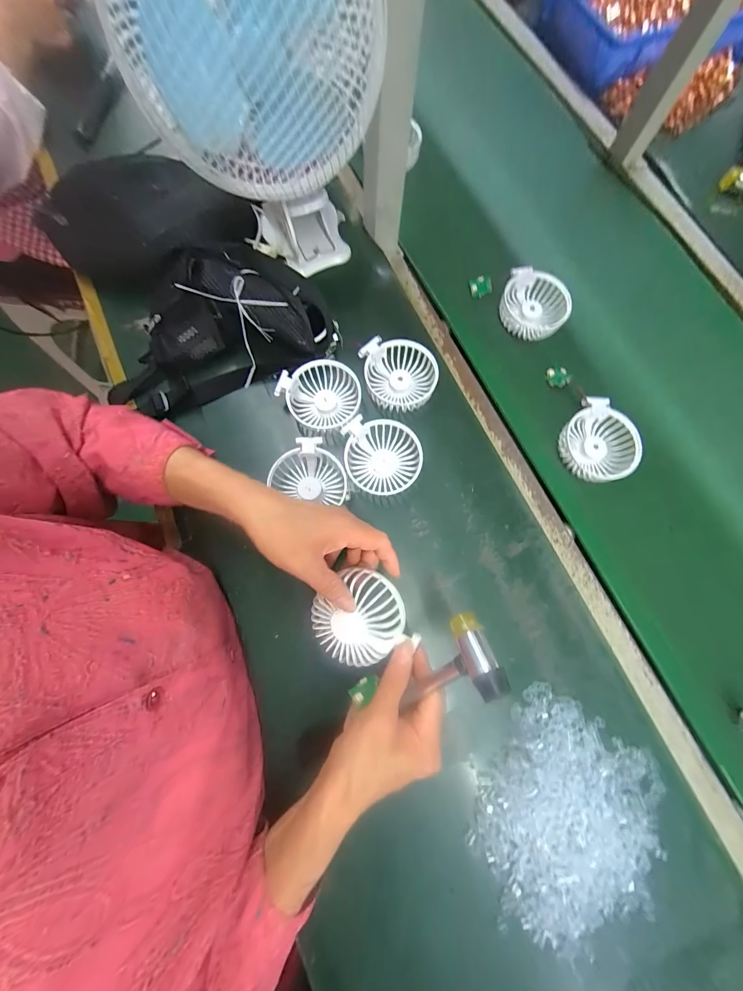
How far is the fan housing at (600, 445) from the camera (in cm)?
42.3
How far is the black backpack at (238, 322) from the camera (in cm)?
40.6
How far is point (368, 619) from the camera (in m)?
0.293
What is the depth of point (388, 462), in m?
0.392
